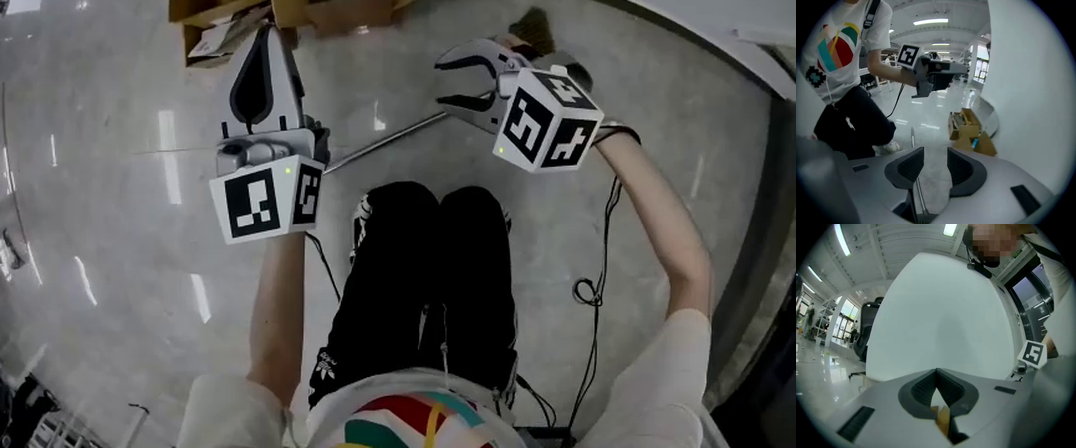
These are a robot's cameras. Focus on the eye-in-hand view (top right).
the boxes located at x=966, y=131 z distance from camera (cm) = 46.7
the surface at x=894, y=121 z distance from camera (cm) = 77.5
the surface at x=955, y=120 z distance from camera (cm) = 58.3
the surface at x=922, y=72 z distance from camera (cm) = 15.7
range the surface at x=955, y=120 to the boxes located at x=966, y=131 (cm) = 14.8
